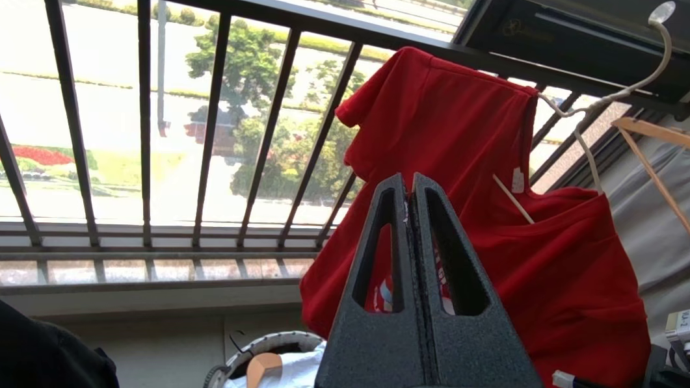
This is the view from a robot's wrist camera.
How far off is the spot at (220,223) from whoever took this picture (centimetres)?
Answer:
132.1
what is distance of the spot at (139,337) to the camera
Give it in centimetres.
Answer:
132.0
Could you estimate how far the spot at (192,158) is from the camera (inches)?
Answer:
43.8
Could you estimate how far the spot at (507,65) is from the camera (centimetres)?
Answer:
87.6
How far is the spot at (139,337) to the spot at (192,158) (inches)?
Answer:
24.3
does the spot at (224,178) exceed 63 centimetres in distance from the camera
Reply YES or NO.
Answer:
YES
